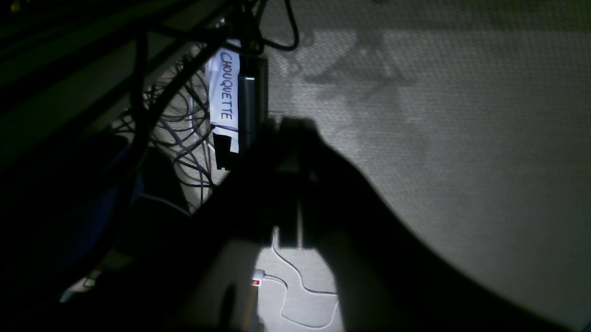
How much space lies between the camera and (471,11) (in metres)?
0.349

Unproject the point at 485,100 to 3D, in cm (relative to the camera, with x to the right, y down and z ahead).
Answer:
(25.4, -8.8, 40.1)

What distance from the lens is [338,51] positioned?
37.7 centimetres

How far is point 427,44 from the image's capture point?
36.9cm

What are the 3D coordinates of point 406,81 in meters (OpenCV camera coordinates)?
(0.146, -0.111, 0.393)

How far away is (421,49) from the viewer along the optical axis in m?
0.372

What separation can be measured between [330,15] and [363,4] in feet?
0.128

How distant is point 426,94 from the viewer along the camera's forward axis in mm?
400

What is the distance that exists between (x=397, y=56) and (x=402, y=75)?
26 millimetres

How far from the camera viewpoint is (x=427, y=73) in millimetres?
387

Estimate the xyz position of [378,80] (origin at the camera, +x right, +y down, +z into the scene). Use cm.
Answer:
(10.9, -11.2, 39.5)

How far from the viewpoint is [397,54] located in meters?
0.376

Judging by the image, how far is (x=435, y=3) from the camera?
0.346 meters

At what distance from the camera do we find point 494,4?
1.127 feet
